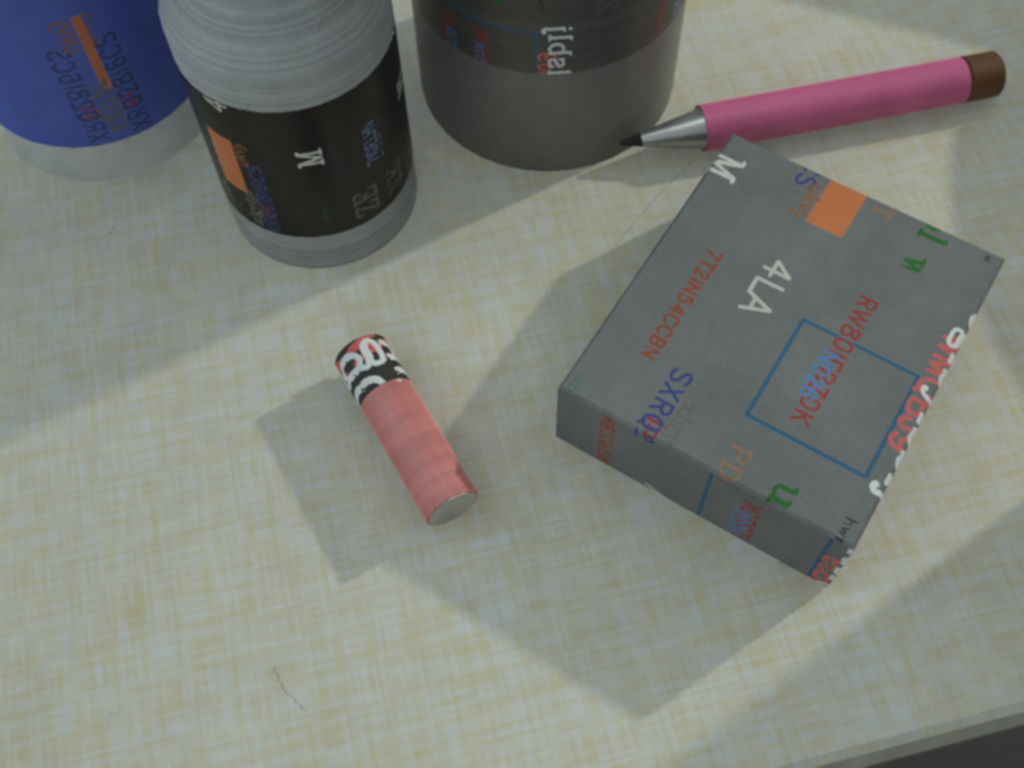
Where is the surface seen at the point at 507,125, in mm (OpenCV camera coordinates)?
(-1, -71, 323)

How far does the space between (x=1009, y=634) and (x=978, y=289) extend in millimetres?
82

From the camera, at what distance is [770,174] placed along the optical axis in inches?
11.91

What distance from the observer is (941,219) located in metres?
0.329

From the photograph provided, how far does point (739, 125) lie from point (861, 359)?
87 mm

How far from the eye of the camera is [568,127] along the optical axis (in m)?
0.322

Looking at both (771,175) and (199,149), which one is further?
(199,149)

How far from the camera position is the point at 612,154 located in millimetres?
339

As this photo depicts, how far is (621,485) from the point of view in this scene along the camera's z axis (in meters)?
0.293

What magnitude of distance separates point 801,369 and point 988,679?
82 millimetres

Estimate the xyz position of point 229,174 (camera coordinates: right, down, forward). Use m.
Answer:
(-0.071, -0.053, 0.298)

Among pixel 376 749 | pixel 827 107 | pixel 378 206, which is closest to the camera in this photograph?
pixel 376 749

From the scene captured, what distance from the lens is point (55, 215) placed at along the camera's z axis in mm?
334

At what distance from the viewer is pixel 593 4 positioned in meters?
0.283

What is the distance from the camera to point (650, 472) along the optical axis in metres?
0.284

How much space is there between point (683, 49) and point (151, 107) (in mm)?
157

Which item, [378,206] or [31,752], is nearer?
[31,752]
